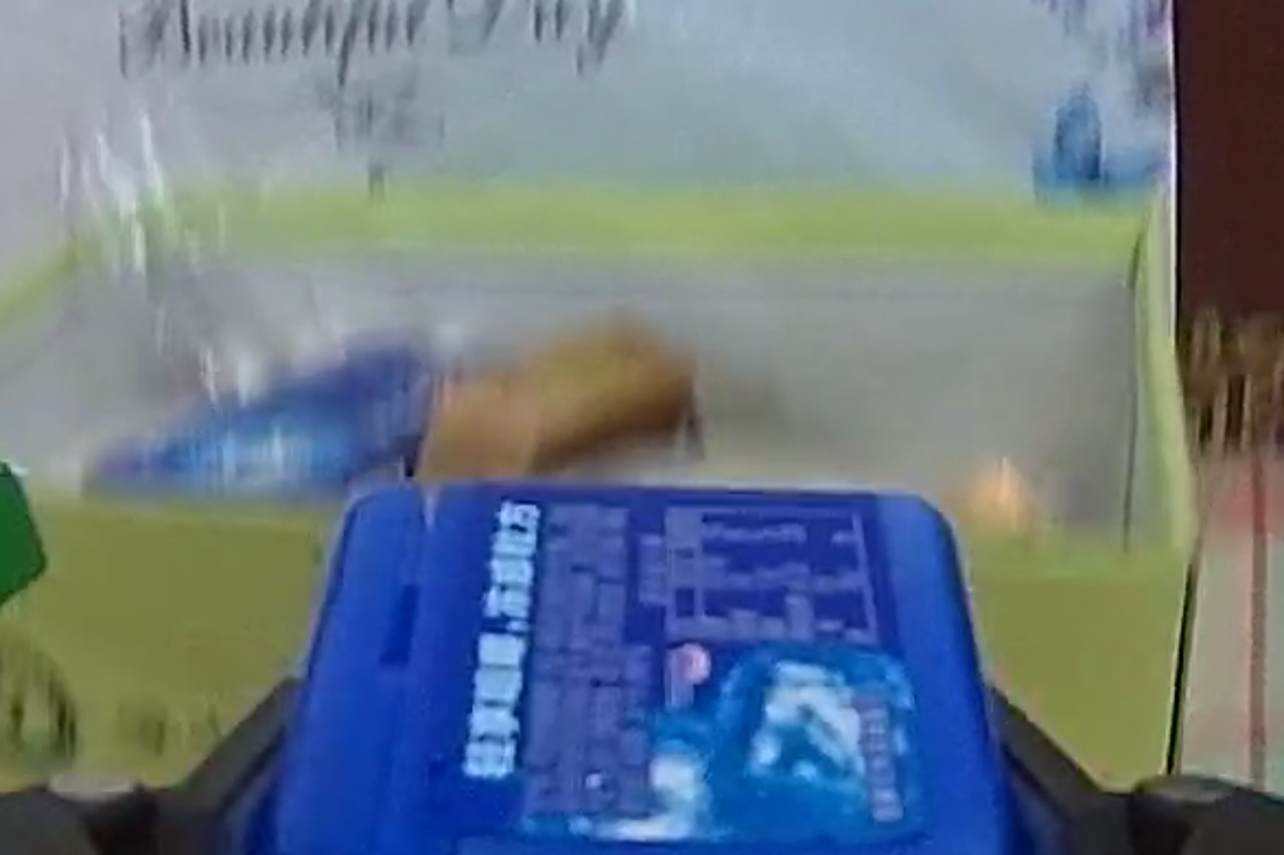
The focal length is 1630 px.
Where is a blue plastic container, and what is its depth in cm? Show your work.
Position in the image: (642, 851)
Endpoints: (266, 815), (1014, 834)
Size in the image = √((1014 − 266)² + (834 − 815)²) = 748 px
Physical size ≈ 4.8 cm
Depth = focal length × physical size / size in the image = 1630 × 4.8 / 748 = 10.5 cm
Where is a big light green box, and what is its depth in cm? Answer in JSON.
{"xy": [946, 329], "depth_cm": 39.9}
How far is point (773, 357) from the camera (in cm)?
41.3
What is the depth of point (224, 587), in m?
0.288
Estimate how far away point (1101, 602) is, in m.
0.245
